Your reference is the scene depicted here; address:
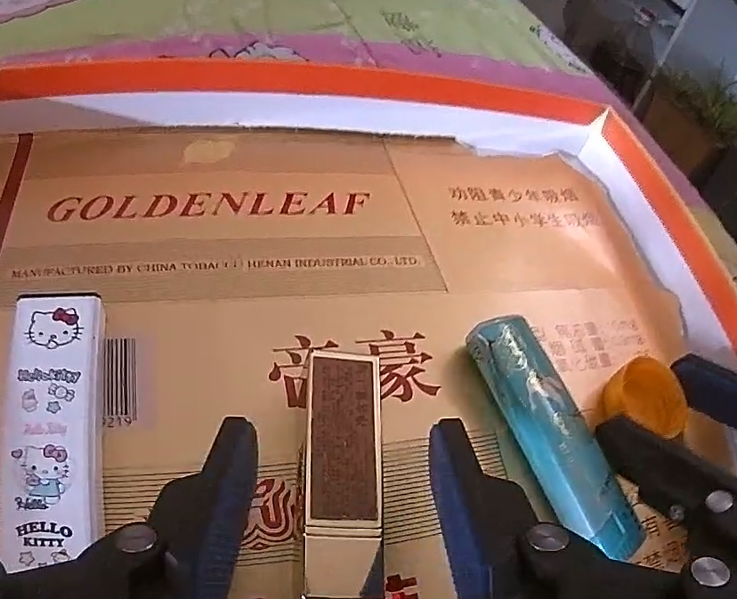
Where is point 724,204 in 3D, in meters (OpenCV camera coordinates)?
(0.843, -0.219, 1.087)

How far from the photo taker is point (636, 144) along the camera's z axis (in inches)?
8.86

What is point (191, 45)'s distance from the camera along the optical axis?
0.801ft

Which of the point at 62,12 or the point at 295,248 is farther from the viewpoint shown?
the point at 62,12

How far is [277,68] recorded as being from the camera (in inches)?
7.53

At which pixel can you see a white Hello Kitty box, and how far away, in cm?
(51, 433), 10.9 cm

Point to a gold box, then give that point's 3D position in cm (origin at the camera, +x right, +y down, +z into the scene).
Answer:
(344, 473), at (-0.5, 3.8, 11.7)

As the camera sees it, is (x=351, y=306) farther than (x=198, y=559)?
Yes

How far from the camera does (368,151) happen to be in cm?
21.7

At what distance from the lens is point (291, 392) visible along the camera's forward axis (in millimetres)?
145

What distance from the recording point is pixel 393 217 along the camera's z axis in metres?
0.197

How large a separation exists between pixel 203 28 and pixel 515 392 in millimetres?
238

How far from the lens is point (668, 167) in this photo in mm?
297

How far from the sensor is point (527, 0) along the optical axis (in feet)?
6.406

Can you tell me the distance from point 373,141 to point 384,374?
0.359 feet

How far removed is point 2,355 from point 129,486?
0.170 ft

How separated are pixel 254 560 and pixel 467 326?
0.096 metres

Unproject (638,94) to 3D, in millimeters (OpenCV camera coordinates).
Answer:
(732, -545, 1280)

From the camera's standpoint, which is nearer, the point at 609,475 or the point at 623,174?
the point at 609,475
